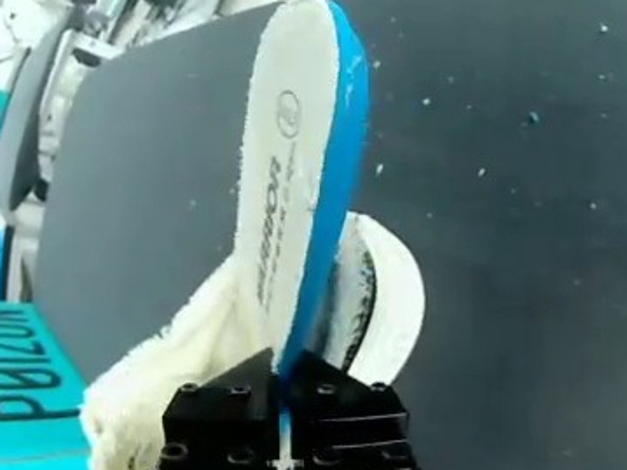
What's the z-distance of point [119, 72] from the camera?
0.392 m
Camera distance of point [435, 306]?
0.153 m
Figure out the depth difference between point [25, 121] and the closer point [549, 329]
0.739 m
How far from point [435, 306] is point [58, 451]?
0.309 m
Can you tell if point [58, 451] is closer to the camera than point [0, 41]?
yes
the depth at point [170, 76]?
0.306 m
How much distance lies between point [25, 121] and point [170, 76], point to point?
0.972 m
